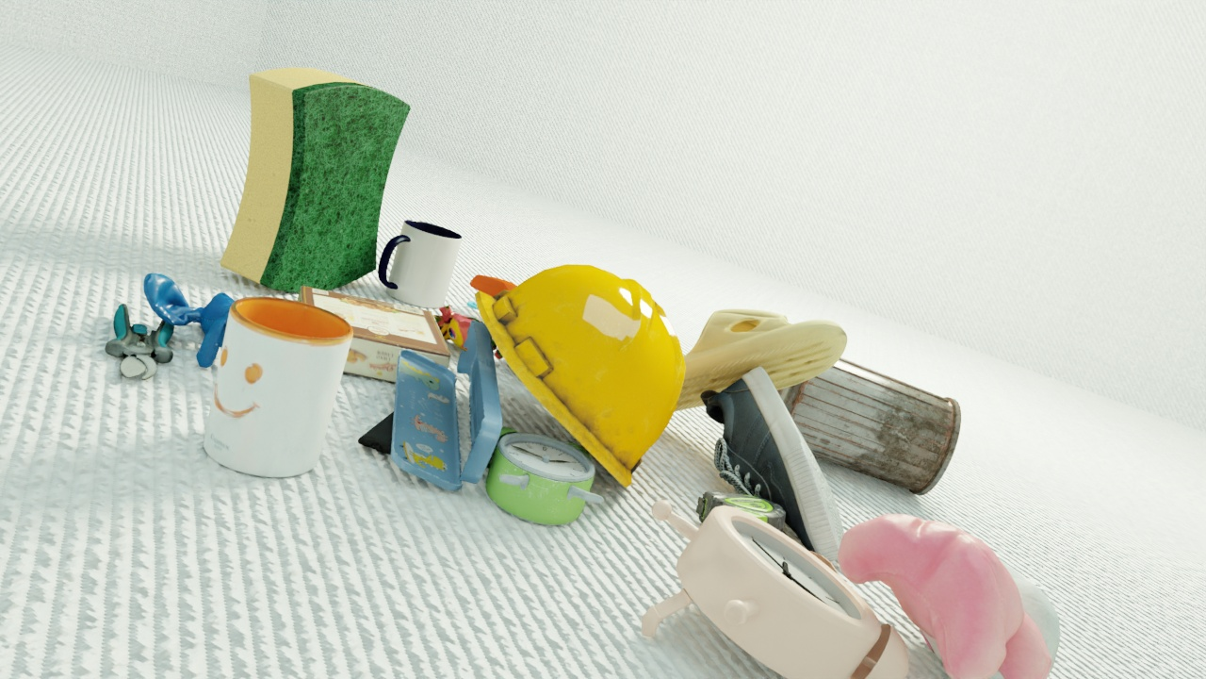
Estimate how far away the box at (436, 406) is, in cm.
73.0
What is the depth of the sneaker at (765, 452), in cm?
82.3
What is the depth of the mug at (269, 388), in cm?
61.1
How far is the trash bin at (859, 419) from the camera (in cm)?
102.1
